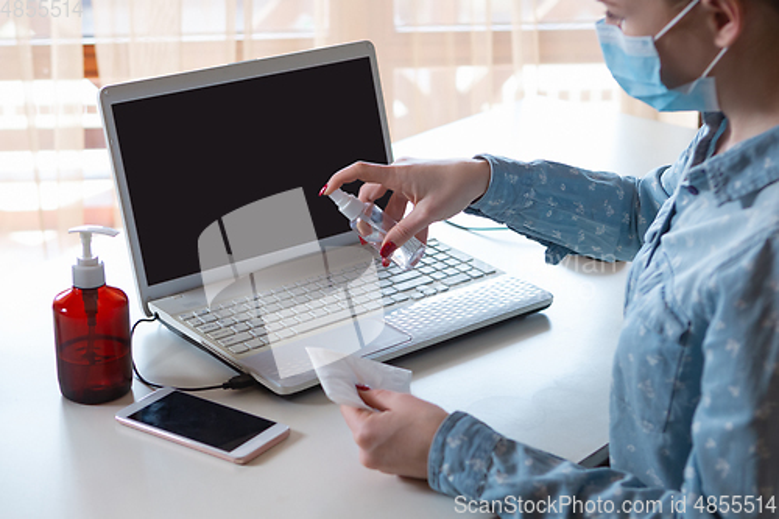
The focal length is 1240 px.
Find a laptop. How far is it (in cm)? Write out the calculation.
Pixel: (274, 217)
Edges: (106, 86), (446, 338)
Span in pixels = √((446 - 106)² + (338 - 86)²) = 423 px
Real span ≈ 42.7 cm
Depth = focal length × real span / span in pixels = 1240 × 42.7 / 423 = 125.2 cm
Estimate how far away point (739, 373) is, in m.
0.883
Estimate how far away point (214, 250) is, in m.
1.258
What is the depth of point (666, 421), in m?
0.958
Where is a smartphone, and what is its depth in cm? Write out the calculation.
Pixel: (203, 424)
Edges: (125, 407), (279, 441)
Span in pixels = √((279 - 125)² + (441 - 407)²) = 158 px
Real span ≈ 13.6 cm
Depth = focal length × real span / span in pixels = 1240 × 13.6 / 158 = 106.7 cm
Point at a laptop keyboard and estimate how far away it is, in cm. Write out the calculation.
Pixel: (331, 303)
Edges: (190, 328), (489, 265)
Span in pixels = √((489 - 190)² + (328 - 265)²) = 306 px
Real span ≈ 30.4 cm
Depth = focal length × real span / span in pixels = 1240 × 30.4 / 306 = 123.2 cm
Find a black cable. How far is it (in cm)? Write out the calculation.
Pixel: (226, 385)
Edges: (130, 338), (248, 387)
Span in pixels = √((248 - 130)² + (387 - 338)²) = 128 px
Real span ≈ 11.6 cm
Depth = focal length × real span / span in pixels = 1240 × 11.6 / 128 = 112.4 cm
